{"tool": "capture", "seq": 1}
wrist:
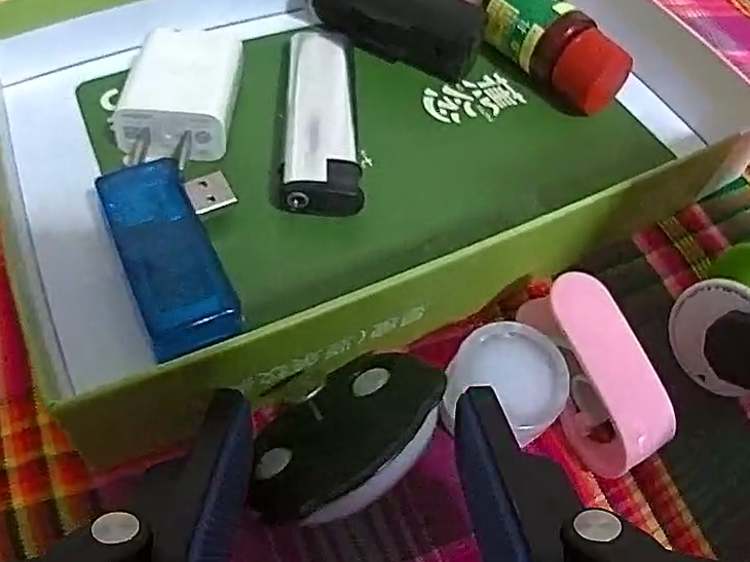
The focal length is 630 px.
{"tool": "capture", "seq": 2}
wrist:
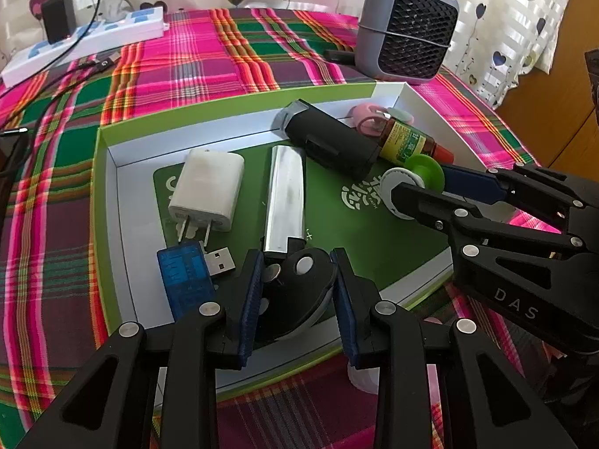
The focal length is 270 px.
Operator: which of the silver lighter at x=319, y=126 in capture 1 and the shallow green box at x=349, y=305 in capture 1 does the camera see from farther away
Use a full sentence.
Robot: Of the silver lighter at x=319, y=126 in capture 1 and the shallow green box at x=349, y=305 in capture 1, the more remote from the camera is the silver lighter.
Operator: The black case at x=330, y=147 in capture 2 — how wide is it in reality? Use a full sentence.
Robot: The black case at x=330, y=147 in capture 2 has a width of 3.0 cm.
